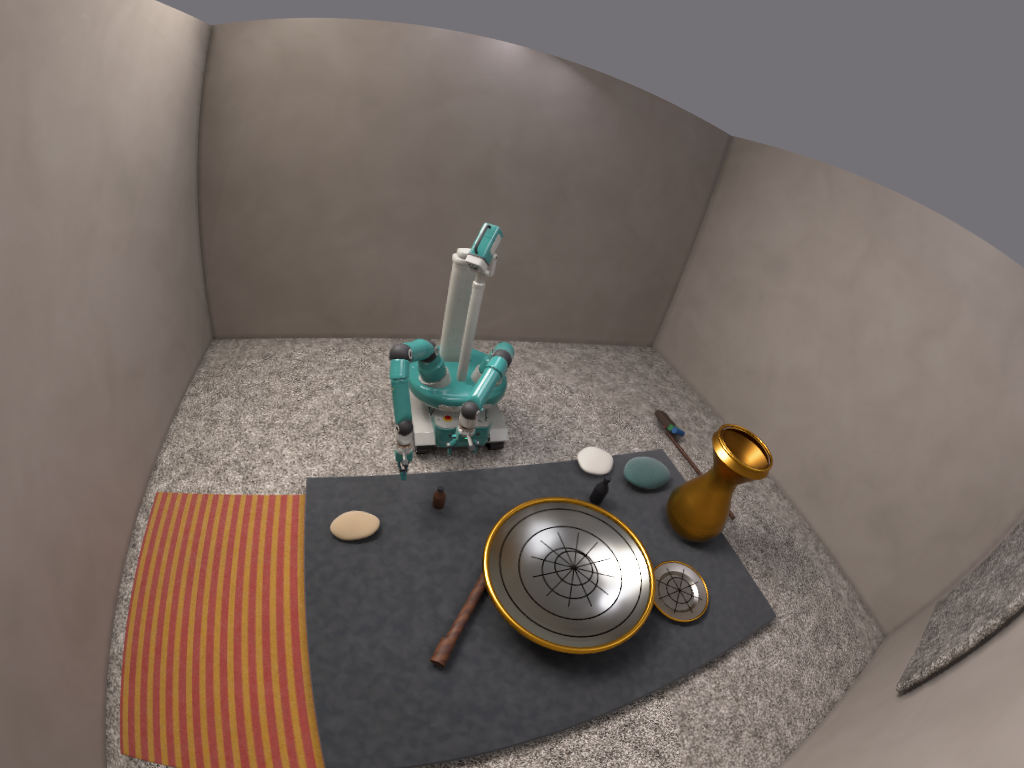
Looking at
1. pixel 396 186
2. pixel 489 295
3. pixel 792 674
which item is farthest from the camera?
pixel 489 295

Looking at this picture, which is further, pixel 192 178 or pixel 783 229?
pixel 783 229

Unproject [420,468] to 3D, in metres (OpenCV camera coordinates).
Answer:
(-0.465, 0.430, 1.949)

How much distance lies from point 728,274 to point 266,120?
3.503 meters

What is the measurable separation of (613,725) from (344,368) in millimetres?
2465

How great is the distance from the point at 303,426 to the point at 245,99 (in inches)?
78.87

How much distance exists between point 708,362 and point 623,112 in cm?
212.2

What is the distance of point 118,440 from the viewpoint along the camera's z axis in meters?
1.110

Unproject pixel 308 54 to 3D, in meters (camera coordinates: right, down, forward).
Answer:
(-1.173, -1.899, 1.508)

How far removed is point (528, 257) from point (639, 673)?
8.685 ft

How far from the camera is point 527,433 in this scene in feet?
7.724

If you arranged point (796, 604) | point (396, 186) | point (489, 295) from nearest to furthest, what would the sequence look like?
point (796, 604) → point (396, 186) → point (489, 295)

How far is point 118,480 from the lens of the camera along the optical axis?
1074 mm

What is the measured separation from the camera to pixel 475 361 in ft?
7.205

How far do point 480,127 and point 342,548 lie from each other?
8.025ft

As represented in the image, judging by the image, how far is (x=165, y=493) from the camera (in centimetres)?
133.8

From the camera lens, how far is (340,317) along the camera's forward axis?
2.638 meters

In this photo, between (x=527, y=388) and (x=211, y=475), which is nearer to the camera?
(x=211, y=475)

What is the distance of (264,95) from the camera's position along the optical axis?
1.564m

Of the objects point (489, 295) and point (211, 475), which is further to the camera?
point (489, 295)

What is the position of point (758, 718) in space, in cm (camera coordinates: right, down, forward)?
(108.7, 147.5, 105.6)

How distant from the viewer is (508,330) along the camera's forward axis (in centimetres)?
316.5

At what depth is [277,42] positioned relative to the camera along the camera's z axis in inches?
54.46
